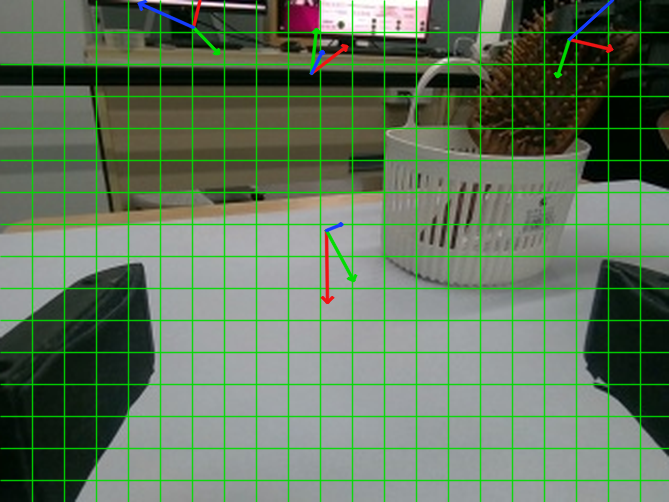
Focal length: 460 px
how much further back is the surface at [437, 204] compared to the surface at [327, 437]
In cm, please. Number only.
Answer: 11.5
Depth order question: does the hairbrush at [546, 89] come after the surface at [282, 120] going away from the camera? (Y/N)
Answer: N
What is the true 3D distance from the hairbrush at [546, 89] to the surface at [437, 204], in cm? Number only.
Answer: 12.1
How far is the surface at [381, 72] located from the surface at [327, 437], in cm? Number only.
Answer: 114.0
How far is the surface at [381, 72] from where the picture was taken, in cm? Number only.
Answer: 119.4
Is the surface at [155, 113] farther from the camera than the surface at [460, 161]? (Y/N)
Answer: Y
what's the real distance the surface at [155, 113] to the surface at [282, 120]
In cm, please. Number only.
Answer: 39.0
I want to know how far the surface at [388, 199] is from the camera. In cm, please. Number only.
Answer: 35.7
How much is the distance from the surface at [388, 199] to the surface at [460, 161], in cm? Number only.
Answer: 7.2
